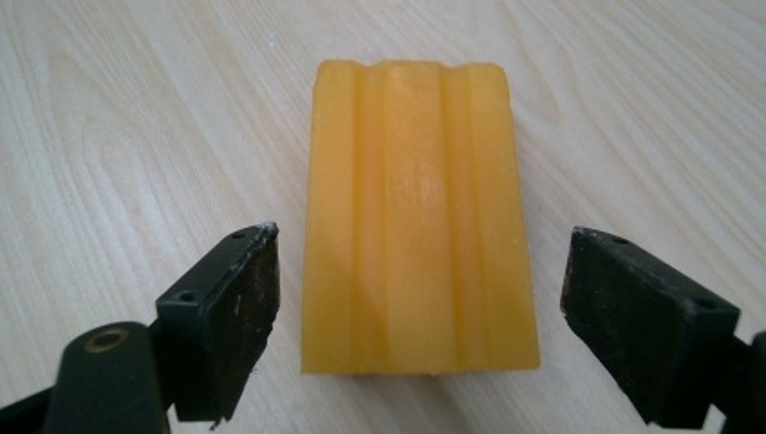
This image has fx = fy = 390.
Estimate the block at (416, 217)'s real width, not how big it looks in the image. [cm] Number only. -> 7.1
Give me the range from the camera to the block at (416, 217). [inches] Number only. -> 5.1
